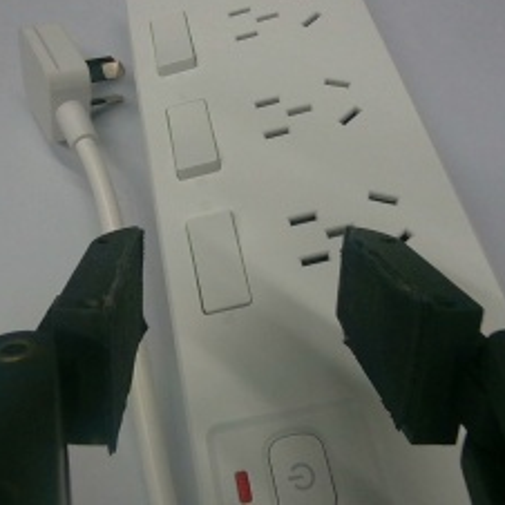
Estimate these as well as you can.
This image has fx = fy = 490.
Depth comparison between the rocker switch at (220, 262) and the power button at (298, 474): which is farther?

rocker switch

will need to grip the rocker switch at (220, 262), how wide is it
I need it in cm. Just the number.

1.4

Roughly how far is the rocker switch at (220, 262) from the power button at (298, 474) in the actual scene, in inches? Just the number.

2.2

